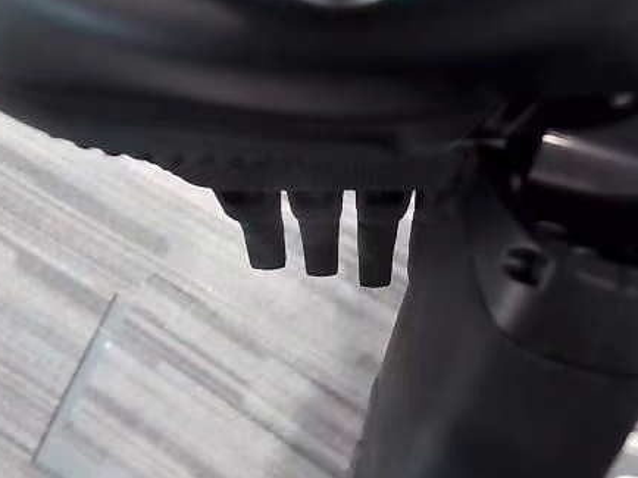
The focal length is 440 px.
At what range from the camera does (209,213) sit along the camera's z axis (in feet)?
2.333

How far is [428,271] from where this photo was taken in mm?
72

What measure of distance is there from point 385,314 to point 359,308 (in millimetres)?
40

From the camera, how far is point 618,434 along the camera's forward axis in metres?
0.057

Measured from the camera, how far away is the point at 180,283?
0.722 m

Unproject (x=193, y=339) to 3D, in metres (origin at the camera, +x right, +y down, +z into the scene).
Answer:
(-0.195, 0.159, 0.714)

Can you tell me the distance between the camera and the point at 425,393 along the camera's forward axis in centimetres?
6.4

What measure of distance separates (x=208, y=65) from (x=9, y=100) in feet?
0.083

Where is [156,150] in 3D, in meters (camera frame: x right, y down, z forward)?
(-0.022, -0.012, 0.068)

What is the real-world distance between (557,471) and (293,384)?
639 mm

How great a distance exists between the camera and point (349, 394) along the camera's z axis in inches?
25.19

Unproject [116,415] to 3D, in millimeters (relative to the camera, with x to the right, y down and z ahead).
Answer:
(-329, 292, 748)

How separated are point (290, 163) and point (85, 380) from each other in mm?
827

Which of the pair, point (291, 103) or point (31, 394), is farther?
point (31, 394)

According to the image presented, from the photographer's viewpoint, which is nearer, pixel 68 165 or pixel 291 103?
pixel 291 103

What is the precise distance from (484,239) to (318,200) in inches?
2.72

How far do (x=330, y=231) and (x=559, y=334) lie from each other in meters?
0.100

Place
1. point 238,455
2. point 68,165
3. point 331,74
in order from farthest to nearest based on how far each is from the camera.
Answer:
point 68,165
point 238,455
point 331,74

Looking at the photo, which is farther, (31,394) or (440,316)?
(31,394)

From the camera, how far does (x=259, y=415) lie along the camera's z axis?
0.680 meters

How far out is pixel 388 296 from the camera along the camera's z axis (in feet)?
2.060

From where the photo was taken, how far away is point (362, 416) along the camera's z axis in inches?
24.88

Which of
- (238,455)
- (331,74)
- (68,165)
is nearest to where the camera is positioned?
(331,74)
